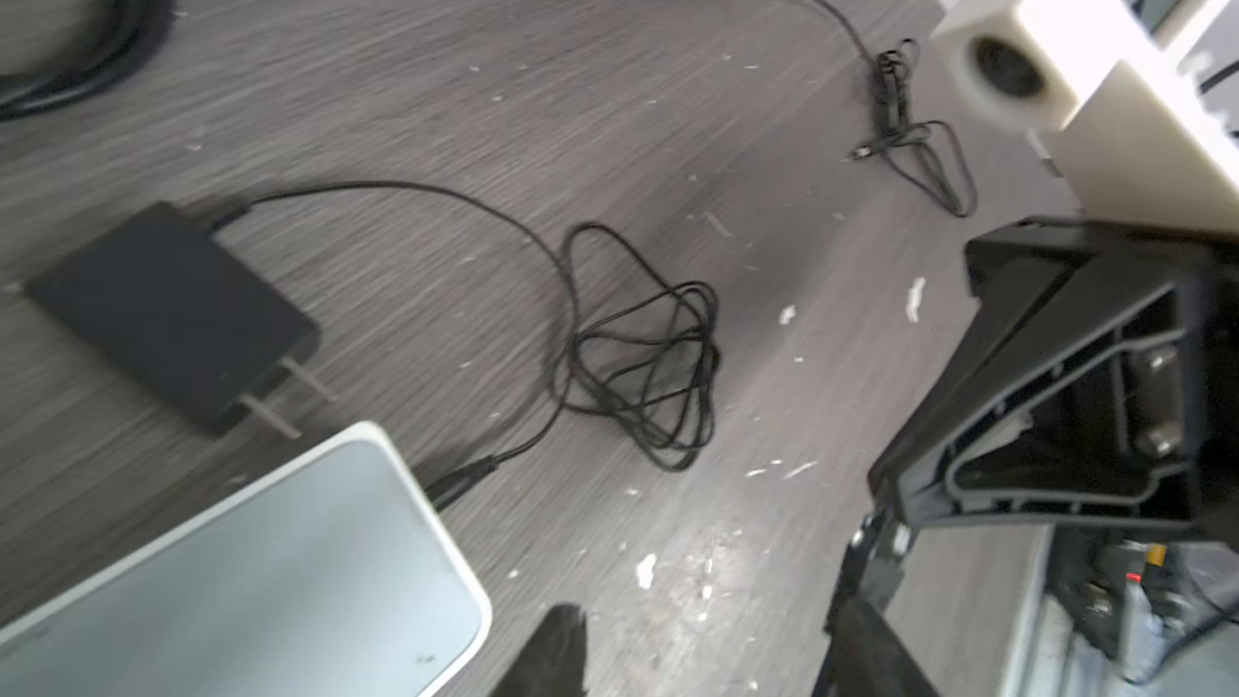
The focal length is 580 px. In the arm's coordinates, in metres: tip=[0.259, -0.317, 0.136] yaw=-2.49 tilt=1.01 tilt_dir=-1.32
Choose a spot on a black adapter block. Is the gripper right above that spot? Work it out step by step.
Black adapter block: pixel (148, 293)
Spot straight below the gripper: (500, 619)
Error right in the image ≈ -0.104 m
Error up in the image ≈ 0.071 m
Image right, in the arm's axes = (cos(yaw), sin(yaw)) = (cos(-2.49), sin(-2.49)) = (-0.795, -0.606)
Image up, in the arm's axes = (-sin(yaw), cos(yaw)) = (0.606, -0.795)
Move = error right × image right + error up × image up = -0.104 × (-0.795, -0.606) + 0.071 × (0.606, -0.795) = (0.126, 0.007) m
Target = tip + move = (0.259, -0.317) + (0.126, 0.007) = (0.385, -0.310) m
Distance to move = √(0.126² + 0.007²) = 0.126 m
Lined up (within 0.02 m)? 0.126 ≥ 0.02, so no
